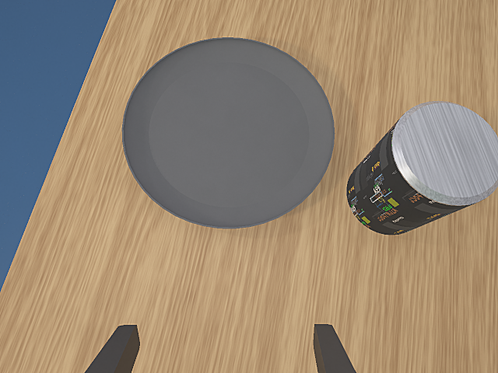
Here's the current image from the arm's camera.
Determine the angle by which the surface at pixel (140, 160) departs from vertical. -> 67°
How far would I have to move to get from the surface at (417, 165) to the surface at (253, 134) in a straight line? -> 0.16 m
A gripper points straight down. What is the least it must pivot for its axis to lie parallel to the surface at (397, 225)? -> 0°
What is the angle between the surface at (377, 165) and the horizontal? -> 90°
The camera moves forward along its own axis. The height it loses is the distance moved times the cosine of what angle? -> 18°
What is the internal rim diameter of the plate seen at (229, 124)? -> 0.19 m
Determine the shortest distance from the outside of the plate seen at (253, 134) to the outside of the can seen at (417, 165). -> 0.02 m
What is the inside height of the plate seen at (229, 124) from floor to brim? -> 0.01 m
